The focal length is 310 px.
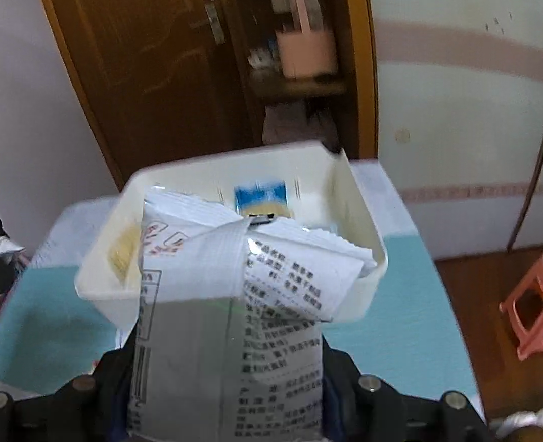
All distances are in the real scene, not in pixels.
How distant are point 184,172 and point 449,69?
77.4 centimetres

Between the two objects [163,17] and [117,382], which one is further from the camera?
[163,17]

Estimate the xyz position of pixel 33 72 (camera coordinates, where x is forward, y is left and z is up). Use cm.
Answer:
(95.6, 101.5, 69.6)

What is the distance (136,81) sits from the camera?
1298 millimetres

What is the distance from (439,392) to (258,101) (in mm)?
1354

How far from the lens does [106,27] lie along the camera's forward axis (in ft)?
3.604

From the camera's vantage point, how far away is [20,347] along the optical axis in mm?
305

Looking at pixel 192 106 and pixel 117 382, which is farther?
pixel 192 106

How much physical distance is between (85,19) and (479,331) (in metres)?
2.122

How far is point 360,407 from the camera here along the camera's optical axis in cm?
6.9

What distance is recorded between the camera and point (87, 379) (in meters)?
0.065

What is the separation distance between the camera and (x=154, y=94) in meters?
1.349

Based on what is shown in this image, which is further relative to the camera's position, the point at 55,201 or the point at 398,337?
the point at 55,201

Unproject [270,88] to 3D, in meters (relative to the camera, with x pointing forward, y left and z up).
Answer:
(0.863, -0.008, 0.392)

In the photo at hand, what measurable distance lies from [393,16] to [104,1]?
1234 mm

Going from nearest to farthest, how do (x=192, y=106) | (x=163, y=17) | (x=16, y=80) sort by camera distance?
(x=16, y=80)
(x=163, y=17)
(x=192, y=106)

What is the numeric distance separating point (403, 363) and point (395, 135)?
73.3cm

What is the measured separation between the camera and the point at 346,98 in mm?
871

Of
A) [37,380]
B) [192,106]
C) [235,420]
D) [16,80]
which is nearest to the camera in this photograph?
[235,420]

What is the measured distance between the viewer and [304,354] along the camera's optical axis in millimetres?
76

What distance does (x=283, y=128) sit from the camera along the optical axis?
1.153m

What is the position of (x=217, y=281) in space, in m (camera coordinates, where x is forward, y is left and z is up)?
(0.076, 0.013, -0.015)

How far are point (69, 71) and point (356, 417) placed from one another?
1.732m
